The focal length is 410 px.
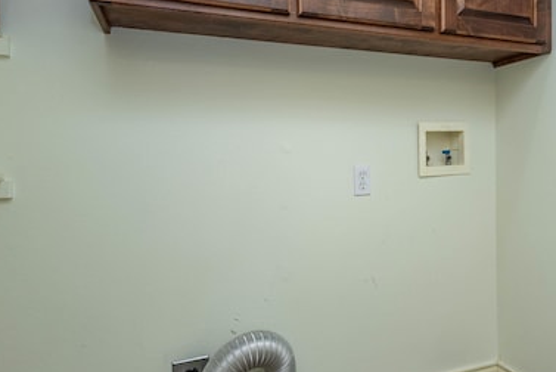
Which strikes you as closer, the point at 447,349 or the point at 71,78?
the point at 71,78

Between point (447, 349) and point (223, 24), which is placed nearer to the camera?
point (223, 24)

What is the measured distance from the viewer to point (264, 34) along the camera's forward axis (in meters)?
1.37

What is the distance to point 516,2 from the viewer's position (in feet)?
4.31

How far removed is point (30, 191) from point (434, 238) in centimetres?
144

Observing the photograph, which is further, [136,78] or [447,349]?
[447,349]

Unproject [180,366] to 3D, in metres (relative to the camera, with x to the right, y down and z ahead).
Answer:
(-0.30, 0.60, 1.49)

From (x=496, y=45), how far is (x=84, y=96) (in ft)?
4.52

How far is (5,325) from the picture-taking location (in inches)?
55.1

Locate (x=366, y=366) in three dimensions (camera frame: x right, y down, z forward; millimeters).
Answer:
(368, 719, 1652)

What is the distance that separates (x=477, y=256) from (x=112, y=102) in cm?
156

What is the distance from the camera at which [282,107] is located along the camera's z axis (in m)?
1.49

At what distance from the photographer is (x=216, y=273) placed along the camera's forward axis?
1.50 meters

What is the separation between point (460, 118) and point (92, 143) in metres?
1.39

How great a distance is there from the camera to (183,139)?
4.71 ft

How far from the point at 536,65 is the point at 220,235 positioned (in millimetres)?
1378

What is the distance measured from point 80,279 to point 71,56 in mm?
685

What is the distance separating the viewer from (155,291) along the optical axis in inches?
57.8

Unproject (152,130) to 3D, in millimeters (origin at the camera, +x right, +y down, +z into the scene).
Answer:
(-390, -185, 1415)

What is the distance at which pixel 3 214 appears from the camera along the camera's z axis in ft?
4.50

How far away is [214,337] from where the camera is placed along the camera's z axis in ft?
4.96
